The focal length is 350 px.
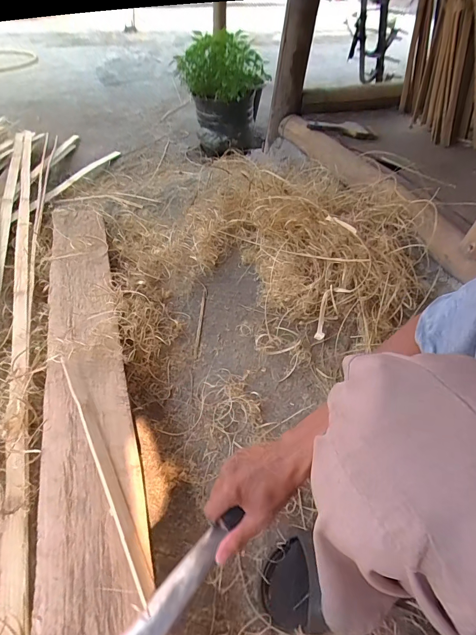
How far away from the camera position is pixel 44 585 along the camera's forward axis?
379 mm

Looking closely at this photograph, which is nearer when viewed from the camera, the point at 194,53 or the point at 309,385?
the point at 309,385

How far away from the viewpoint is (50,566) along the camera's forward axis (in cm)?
39.0

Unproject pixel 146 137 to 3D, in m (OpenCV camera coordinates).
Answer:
(-0.388, -0.760, 1.458)

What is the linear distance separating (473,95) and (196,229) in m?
0.999

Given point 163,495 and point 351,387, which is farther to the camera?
point 163,495

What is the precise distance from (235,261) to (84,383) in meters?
0.504

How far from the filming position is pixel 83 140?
1.432 metres

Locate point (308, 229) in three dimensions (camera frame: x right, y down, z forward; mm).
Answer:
(167, -210, 820)

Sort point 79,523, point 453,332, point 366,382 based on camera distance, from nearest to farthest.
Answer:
point 366,382, point 453,332, point 79,523

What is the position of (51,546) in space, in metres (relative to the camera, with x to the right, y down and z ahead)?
(-0.217, 0.267, 0.402)

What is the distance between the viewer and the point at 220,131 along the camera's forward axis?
125.8 cm

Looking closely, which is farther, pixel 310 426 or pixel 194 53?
pixel 194 53

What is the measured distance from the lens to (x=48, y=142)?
1.262m

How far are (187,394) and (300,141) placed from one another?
846 mm

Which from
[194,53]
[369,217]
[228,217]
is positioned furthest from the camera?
[194,53]

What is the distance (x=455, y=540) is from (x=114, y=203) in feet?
3.506

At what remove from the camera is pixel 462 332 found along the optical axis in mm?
325

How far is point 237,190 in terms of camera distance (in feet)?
3.203

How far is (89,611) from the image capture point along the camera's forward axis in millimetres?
365

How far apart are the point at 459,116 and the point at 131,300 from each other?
1.182 m

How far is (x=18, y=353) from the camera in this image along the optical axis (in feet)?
2.038

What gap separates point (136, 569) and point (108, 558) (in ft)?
0.121
